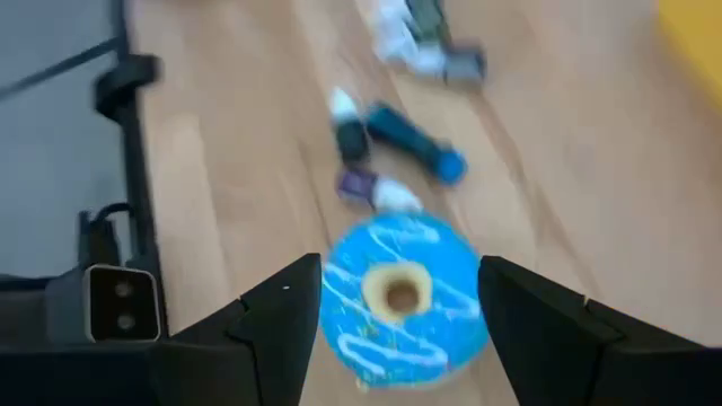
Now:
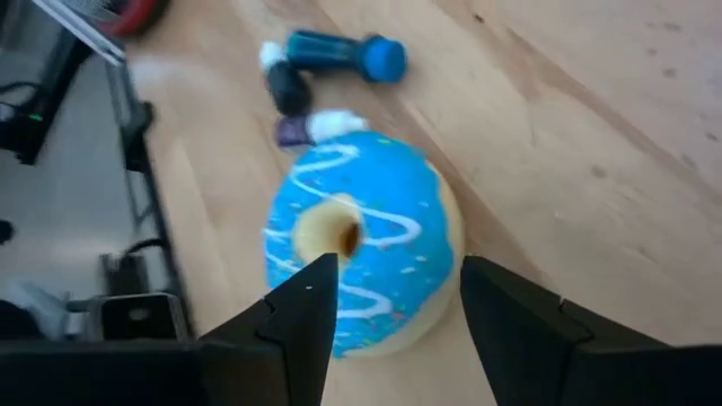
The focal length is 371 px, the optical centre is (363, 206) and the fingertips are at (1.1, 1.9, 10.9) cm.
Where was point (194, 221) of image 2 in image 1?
[193, 208]
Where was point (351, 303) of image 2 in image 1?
[413, 349]
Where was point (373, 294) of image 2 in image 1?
[435, 347]
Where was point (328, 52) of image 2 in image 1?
[409, 139]
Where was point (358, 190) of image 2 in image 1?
[434, 266]
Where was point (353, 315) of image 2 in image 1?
[413, 358]
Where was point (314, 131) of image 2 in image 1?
[380, 196]
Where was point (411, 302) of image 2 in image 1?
[459, 356]
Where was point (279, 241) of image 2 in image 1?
[348, 282]
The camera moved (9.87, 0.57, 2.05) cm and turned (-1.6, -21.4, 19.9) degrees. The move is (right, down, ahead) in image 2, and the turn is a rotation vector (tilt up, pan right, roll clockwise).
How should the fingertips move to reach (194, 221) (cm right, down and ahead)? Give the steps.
Match in image 1: (193, 208)
Lens distortion: small
Without the rotation = (193, 208) rotated by (1.6, 21.4, -19.9) degrees = (348, 228)
Disparity in x = 348 - 194 = 154 px
Pixels from centre = 348 - 363 = -15 px
Depth = (focal length * move right - pixels from centre * move ahead) / disparity = (371 * 9.87 - (-15) * 2.05) / 154 = (3661.77 - (-30.75)) / 154 = 3692.52 / 154 = 24.0 cm
Right of the camera = (x - centre x) * depth / focal length = (194 - 363) * 24.0 / 371 = -10.9 cm
Down from the camera = (y - centre y) * depth / focal length = (221 - 206) * 24.0 / 371 = 1.0 cm
Offset = (right, down, depth) - fingertips = (-10.9, 1.0, 24.0) - (1.1, 1.9, 10.9) = (-12.0, -0.9, 13.1) cm
Between the fingers? no
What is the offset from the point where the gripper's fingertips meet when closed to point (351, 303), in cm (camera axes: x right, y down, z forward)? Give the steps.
Match in image 1: (413, 349)
Lens distortion: small
Without the rotation = (413, 349) rotated by (1.6, 21.4, -19.9) degrees = (620, 304)
Disparity in x = 620 - 351 = 269 px
Pixels from centre = 620 - 363 = 257 px
Depth = (focal length * move right - pixels from centre * move ahead) / disparity = (371 * 9.87 - 257 * 2.05) / 269 = (3661.77 - 526.85) / 269 = 3134.92 / 269 = 11.7 cm
Right of the camera = (x - centre x) * depth / focal length = (351 - 363) * 11.7 / 371 = -0.4 cm
Down from the camera = (y - centre y) * depth / focal length = (303 - 206) * 11.7 / 371 = 3.1 cm
Offset = (right, down, depth) - fingertips = (-0.4, 3.1, 11.7) - (1.1, 1.9, 10.9) = (-1.5, 1.2, 0.8) cm
Between the fingers? maybe
